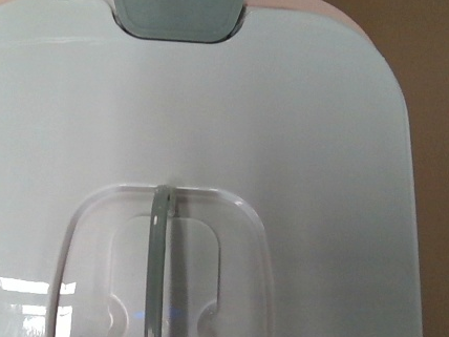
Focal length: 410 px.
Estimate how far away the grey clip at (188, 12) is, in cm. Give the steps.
True span: about 6.1 cm
Edge pixels: (116, 7), (239, 16)
Apparent span = sqrt((239 - 116)^2 + (16 - 7)^2) = 123 px
Distance = focal length * true span / apparent span = 410 * 6.1 / 123 = 20.3 cm
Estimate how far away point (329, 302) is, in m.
0.182
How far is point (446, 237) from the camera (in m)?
0.348
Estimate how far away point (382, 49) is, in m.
0.380
